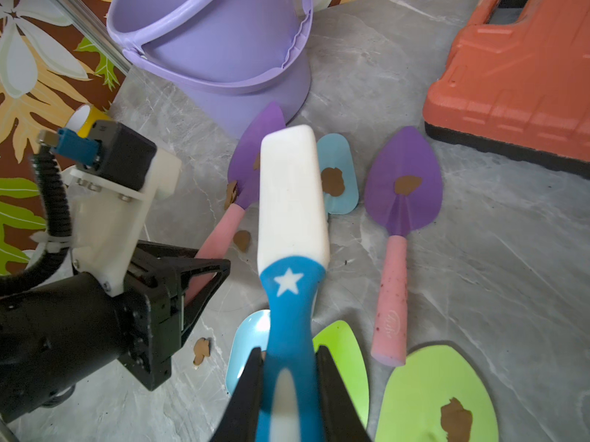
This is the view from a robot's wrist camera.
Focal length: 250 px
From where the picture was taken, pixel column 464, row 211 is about 239 millimetres away.
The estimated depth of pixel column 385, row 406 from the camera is 201 millimetres.
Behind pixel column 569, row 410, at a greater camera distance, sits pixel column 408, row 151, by 88 millimetres.
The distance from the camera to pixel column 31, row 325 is 116 millimetres.
